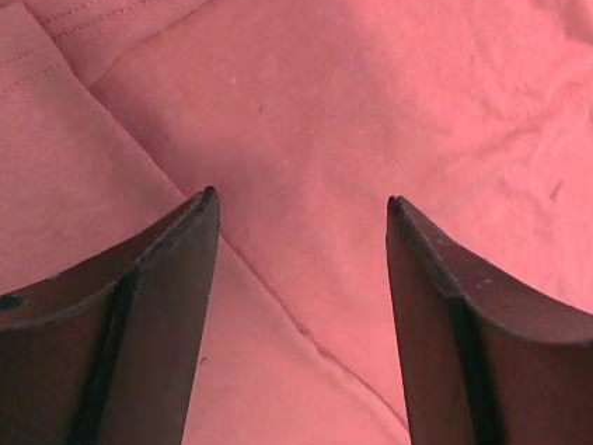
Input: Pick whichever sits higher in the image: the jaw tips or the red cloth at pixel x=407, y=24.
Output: The red cloth at pixel x=407, y=24.
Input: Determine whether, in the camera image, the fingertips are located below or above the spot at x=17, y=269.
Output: Above.
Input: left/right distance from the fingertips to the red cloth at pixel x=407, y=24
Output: Right 4.2 centimeters.
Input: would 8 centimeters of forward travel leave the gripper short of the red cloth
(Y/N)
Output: Y.
